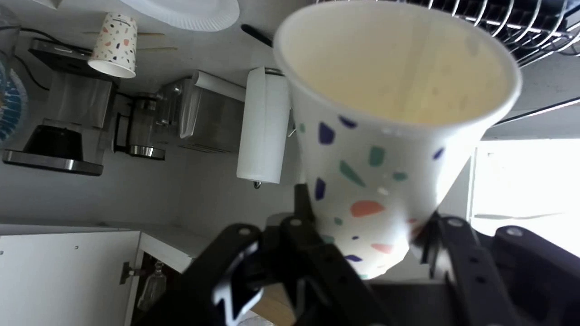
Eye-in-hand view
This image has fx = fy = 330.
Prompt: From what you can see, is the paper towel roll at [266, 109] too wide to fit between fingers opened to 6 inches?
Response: no

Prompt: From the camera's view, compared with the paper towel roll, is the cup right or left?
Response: left

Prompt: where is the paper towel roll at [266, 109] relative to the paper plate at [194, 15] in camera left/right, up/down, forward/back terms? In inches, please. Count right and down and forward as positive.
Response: (4.7, 5.6, 8.6)

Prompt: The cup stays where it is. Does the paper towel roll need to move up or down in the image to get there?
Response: up

